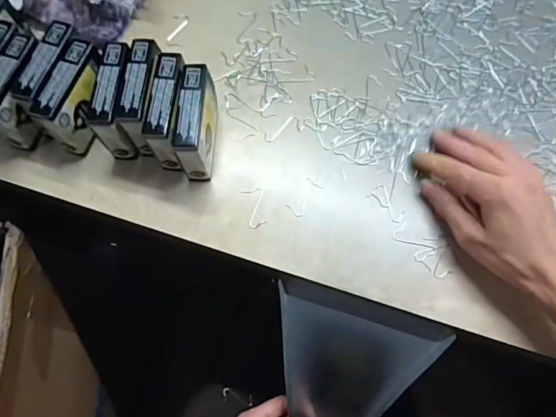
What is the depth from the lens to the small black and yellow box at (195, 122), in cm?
35.0
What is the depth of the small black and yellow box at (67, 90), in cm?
35.6
